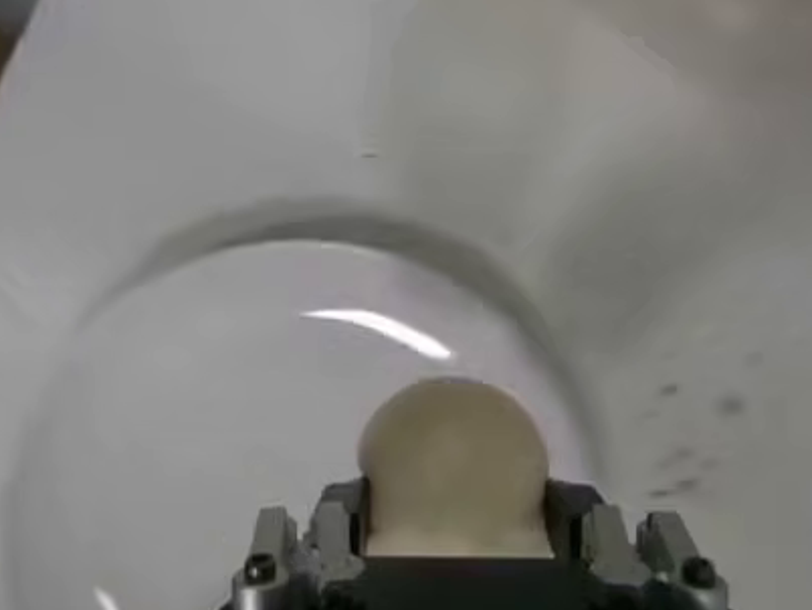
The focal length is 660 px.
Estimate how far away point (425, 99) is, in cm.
37.4
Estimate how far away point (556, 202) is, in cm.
39.0
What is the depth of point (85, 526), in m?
0.375
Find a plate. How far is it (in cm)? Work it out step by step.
Location: (156, 449)
Edge pixels: (15, 572), (496, 310)
Apparent size = sqrt((496 - 15)^2 + (572 - 310)^2) = 548 px
Actual size: about 31.1 cm
Depth = focal length * actual size / apparent size = 660 * 31.1 / 548 = 37.5 cm
